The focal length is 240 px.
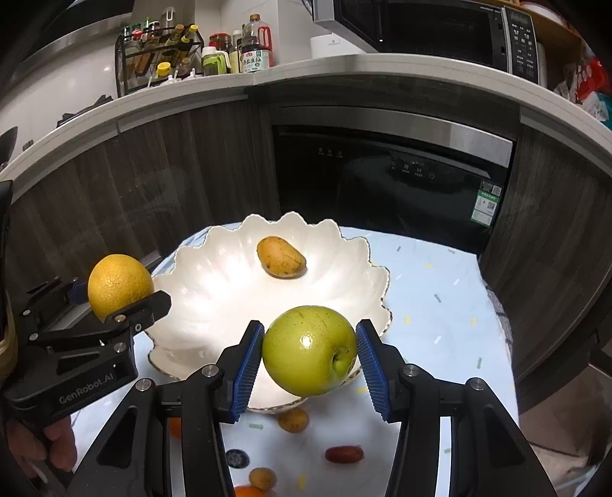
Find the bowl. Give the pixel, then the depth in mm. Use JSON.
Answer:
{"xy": [229, 299], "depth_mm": 308}

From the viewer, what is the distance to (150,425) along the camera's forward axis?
4.7 cm

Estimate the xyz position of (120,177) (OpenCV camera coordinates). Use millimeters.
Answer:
(-408, -186, 362)

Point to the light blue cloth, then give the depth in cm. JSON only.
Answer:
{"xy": [432, 306], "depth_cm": 28.5}

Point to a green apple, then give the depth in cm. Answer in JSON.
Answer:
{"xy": [310, 350], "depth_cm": 9.4}

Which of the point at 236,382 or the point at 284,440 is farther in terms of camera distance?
the point at 284,440

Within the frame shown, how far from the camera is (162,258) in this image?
20.88 inches

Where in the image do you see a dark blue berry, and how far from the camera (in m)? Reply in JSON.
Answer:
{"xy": [236, 458], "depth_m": 0.150}

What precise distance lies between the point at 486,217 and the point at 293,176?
500mm

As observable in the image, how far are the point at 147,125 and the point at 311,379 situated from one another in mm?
562

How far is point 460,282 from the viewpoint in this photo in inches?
11.98

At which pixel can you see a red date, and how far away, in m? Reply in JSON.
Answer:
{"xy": [344, 454], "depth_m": 0.150}

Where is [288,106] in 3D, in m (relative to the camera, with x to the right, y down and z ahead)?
(-0.053, -0.399, 0.502)

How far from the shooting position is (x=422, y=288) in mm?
311

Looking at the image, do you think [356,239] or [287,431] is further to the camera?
[356,239]

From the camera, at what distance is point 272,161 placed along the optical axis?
0.646m

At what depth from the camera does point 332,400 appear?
0.674ft

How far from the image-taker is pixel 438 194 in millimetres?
396

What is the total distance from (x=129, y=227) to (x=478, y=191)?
2.399ft

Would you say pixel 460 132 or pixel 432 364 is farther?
pixel 460 132

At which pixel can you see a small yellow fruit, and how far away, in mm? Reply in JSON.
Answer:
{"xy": [292, 420], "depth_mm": 176}

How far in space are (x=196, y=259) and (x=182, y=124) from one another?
36.3 centimetres

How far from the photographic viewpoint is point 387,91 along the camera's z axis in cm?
34.0
